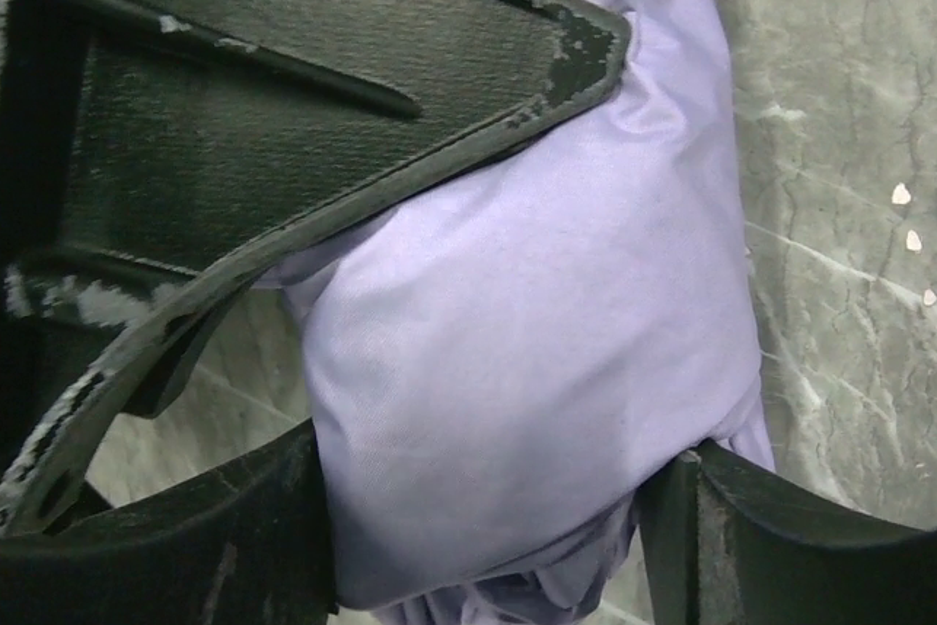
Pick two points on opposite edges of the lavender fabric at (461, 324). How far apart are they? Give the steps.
Physical span ≈ 7.8 cm
Opposite edges: (304, 356), (748, 268)
Apparent span = √((748 - 304)² + (356 - 268)²) = 453 px
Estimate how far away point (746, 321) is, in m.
0.112
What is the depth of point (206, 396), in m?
0.180
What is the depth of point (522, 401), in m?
0.099
